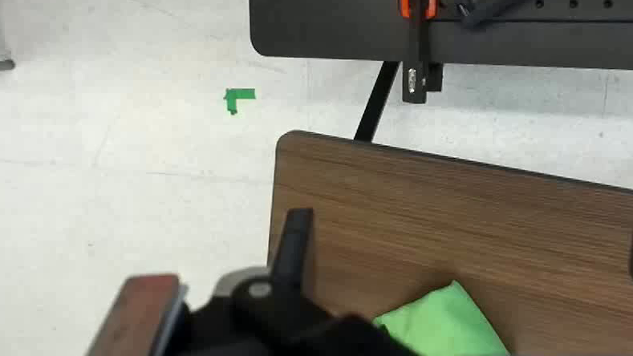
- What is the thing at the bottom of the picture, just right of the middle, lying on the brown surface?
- A green cloth
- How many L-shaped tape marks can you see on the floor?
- There is one L-shaped tape mark on the floor.
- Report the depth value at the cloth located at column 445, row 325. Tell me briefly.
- Looks like 0.53 meters.
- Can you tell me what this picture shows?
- It looks down past a dark gripper at a wood-grain tabletop with a bright green item on it, beside a black table on a pale floor.
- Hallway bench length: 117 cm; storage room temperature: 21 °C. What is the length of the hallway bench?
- The hallway bench is 117 cm long.
